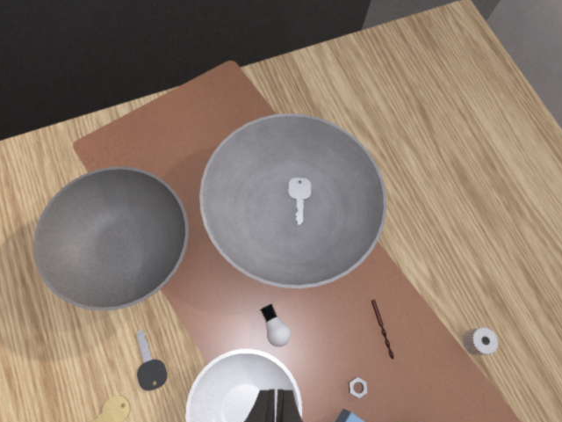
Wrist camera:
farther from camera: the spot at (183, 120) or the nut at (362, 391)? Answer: the spot at (183, 120)
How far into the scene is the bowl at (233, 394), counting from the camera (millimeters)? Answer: 409 mm
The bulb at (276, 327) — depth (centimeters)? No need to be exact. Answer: 41 cm
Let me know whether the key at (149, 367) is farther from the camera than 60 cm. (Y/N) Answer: N
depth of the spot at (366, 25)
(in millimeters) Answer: 1657 mm
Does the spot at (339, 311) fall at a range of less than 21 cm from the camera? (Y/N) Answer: N
